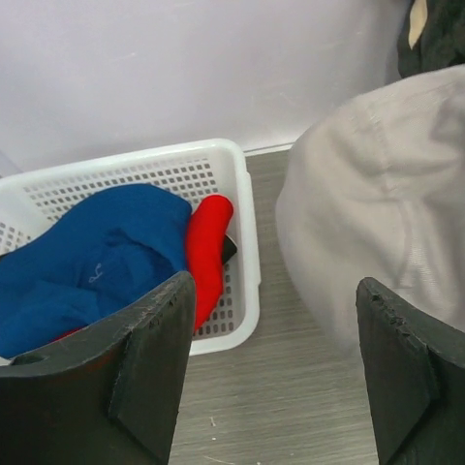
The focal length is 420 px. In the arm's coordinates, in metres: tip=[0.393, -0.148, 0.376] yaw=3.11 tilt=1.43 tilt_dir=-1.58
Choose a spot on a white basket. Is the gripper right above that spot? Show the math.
White basket: pixel (199, 169)
Going straight down, the gripper lands at: (315, 426)
Gap right in the picture ≈ -0.136 m
Gap up in the picture ≈ 0.300 m
Picture right, in the arm's axes = (cos(yaw), sin(yaw)) = (cos(3.11), sin(3.11)) = (-1.000, 0.032)
Picture up, in the arm's axes = (-sin(yaw), cos(yaw)) = (-0.032, -1.000)
Move = gap right × picture right + gap up × picture up = -0.136 × (-1.000, 0.032) + 0.300 × (-0.032, -1.000) = (0.126, -0.304) m
Goal = tip + move = (0.393, -0.148) + (0.126, -0.304) = (0.519, -0.452) m
Distance to move = √(0.126² + (-0.304)²) = 0.329 m
Lined up (within 0.02 m)? 0.329 ≥ 0.02, so no
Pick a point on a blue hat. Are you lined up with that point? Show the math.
Blue hat: pixel (109, 251)
Going straight down, the gripper lands at: (315, 426)
Gap right in the picture ≈ -0.251 m
Gap up in the picture ≈ 0.201 m
Picture right, in the arm's axes = (cos(yaw), sin(yaw)) = (cos(3.11), sin(3.11)) = (-1.000, 0.032)
Picture up, in the arm's axes = (-sin(yaw), cos(yaw)) = (-0.032, -1.000)
Move = gap right × picture right + gap up × picture up = -0.251 × (-1.000, 0.032) + 0.201 × (-0.032, -1.000) = (0.245, -0.209) m
Goal = tip + move = (0.393, -0.148) + (0.245, -0.209) = (0.638, -0.357) m
Distance to move = √(0.245² + (-0.209)²) = 0.322 m
Lined up (within 0.02 m)? 0.322 ≥ 0.02, so no
